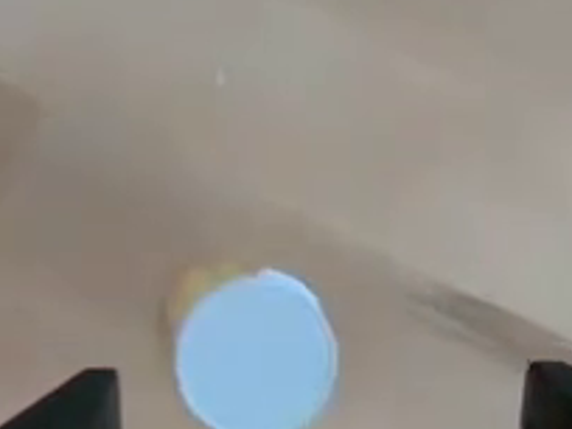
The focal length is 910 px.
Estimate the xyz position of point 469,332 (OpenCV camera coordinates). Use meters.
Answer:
(0.042, 0.027, 0.210)

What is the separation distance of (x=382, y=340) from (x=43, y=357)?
2.96 inches

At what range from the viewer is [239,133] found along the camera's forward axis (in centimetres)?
20.3

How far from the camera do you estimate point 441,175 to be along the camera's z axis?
0.686ft

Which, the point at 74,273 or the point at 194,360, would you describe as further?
the point at 74,273

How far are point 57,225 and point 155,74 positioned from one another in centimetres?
3.9

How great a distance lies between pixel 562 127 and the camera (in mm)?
213

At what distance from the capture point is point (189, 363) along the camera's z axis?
5.63 inches

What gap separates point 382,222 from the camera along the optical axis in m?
0.207

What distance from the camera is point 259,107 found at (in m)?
0.203

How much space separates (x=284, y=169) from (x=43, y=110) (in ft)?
0.176

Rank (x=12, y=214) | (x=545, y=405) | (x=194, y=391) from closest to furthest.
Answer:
(x=545, y=405), (x=194, y=391), (x=12, y=214)

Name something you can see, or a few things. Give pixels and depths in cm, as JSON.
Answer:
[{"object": "small orange-tinted medicine bottle", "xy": [259, 354], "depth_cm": 14.4}]

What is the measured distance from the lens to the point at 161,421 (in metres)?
0.201

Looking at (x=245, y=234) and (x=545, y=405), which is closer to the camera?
(x=545, y=405)

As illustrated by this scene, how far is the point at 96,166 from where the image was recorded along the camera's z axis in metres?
0.198

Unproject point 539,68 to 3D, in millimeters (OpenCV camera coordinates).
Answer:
(58, -33, 212)

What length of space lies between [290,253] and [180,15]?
5.7cm
